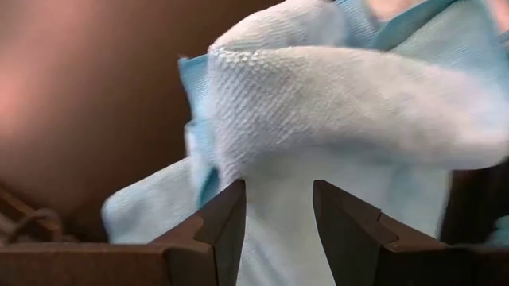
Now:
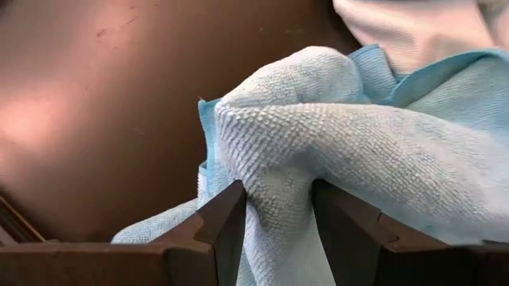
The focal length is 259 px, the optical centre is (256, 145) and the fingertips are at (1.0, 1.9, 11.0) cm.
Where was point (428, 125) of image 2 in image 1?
[407, 68]
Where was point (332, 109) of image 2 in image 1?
[320, 53]
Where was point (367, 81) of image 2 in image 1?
[348, 30]
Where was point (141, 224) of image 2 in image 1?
[133, 186]
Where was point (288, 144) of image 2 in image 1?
[277, 91]
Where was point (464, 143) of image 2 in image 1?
[440, 83]
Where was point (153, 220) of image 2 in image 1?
[146, 181]
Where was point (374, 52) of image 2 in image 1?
[354, 1]
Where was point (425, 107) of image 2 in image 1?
[404, 52]
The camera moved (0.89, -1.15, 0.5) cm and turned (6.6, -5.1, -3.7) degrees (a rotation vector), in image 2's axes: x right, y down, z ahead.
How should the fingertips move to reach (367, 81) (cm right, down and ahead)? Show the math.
Same point in image 1: (348, 30)
Lens distortion: small
Corrected for the turn = (348, 30) rotated by (-6.6, 5.1, 3.7) degrees = (377, 67)
Disparity in y = 67 − 81 = -14 px
Pixels from centre = 67 − 145 = -78 px
Depth = (focal length × move down − pixels from centre × move ahead) / disparity = (259 × (-1.15) − (-78) × 0.5) / (-14) = (-297.85 − (-39)) / (-14) = -258.85 / (-14) = 18.5 cm
Right of the camera = (x − centre x) × depth / focal length = (367 − 256) × 18.5 / 259 = 7.9 cm
Down from the camera = (y − centre y) × depth / focal length = (81 − 145) × 18.5 / 259 = -4.6 cm
From the fingertips = (right, down, depth) − fingertips = (7.9, -4.6, 18.5) − (1.0, 1.9, 11.0) = (6.9, -6.5, 7.5) cm
Would closing now pinch that exact spot? no
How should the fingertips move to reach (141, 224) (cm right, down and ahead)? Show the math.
Same point in image 1: (133, 186)
Lens distortion: small
Corrected for the turn = (133, 186) rotated by (-6.6, 5.1, 3.7) degrees = (154, 208)
Disparity in y = 208 − 224 = -16 px
Pixels from centre = 208 − 145 = 63 px
Depth = (focal length × move down − pixels from centre × move ahead) / disparity = (259 × (-1.15) − 63 × 0.5) / (-16) = (-297.85 − 31.5) / (-16) = -329.35 / (-16) = 20.6 cm
Right of the camera ≈ -9.3 cm
Down from the camera ≈ 6.3 cm
From the fingertips = (right, down, depth) − fingertips = (-9.3, 6.3, 20.6) − (1.0, 1.9, 11.0) = (-10.3, 4.4, 9.6) cm
Would closing now pinch that exact spot? no
